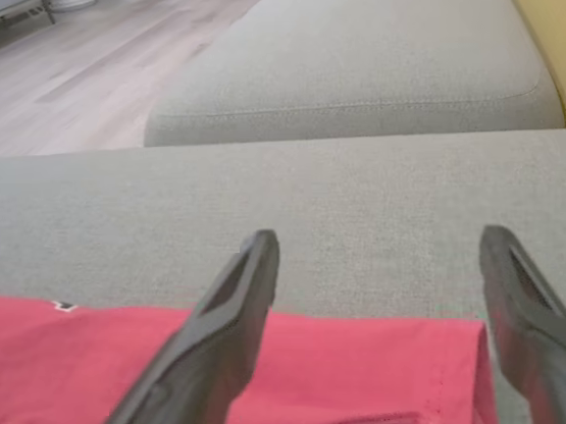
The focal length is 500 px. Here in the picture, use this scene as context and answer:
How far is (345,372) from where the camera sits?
0.657 feet

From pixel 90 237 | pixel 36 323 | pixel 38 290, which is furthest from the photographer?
pixel 90 237

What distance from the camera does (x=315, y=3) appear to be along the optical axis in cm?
92.0

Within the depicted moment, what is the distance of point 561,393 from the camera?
65mm

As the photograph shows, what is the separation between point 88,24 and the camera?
9.531 ft

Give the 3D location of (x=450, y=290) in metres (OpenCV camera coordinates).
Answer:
(0.089, 0.043, 0.259)

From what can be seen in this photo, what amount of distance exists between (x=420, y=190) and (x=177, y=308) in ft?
0.577

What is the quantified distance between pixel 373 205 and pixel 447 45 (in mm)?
412

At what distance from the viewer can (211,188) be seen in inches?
16.15

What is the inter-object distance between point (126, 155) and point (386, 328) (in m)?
0.376

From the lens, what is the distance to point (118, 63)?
2179 millimetres

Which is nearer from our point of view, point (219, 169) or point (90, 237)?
point (90, 237)

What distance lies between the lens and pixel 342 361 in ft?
0.674

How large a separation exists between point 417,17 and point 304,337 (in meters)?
0.671

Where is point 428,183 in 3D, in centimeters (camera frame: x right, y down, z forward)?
(10.5, -2.0, 35.0)

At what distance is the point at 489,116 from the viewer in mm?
562

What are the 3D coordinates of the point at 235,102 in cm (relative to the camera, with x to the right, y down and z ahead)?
(-6.0, -14.1, 66.4)

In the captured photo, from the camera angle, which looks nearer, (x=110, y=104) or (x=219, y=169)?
(x=219, y=169)

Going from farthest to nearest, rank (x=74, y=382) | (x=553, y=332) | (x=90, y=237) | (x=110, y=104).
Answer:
(x=110, y=104) > (x=90, y=237) > (x=74, y=382) > (x=553, y=332)

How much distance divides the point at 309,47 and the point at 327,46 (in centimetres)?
2.8

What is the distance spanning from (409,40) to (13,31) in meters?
3.062

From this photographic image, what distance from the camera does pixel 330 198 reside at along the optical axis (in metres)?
0.358

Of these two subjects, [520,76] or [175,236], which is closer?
[175,236]
